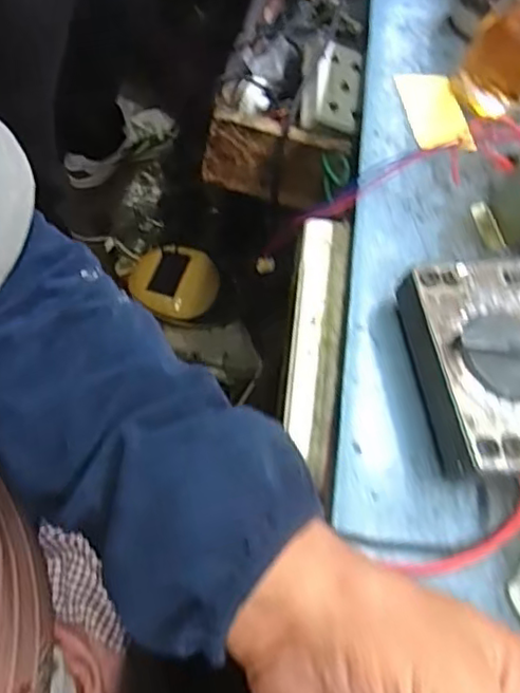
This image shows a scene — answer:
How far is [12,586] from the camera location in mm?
360

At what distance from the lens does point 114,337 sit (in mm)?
330

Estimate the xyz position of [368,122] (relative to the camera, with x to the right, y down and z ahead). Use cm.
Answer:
(8.0, -17.0, 46.6)

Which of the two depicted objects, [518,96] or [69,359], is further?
[518,96]

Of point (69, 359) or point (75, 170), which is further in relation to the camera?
point (75, 170)

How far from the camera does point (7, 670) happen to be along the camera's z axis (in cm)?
34.6

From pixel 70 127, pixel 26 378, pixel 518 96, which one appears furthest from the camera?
pixel 70 127

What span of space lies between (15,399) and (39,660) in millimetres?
141

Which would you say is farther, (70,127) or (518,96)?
(70,127)

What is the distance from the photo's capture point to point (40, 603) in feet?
1.276

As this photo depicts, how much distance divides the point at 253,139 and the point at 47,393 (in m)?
0.342

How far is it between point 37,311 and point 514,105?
1.219 ft

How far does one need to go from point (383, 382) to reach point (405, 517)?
67 mm

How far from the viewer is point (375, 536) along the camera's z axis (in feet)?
1.152

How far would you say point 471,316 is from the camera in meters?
0.367

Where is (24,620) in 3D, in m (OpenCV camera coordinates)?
(-0.123, 0.132, 0.367)

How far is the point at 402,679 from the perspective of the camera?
26.6 centimetres

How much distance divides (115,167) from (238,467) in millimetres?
1182

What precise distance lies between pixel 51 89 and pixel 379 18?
0.312 m

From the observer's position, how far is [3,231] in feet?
0.938

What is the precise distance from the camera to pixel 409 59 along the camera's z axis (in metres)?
0.499

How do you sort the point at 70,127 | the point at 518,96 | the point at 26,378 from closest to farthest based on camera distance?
the point at 26,378
the point at 518,96
the point at 70,127

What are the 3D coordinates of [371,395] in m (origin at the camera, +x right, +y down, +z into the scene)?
(0.058, 0.019, 0.381)
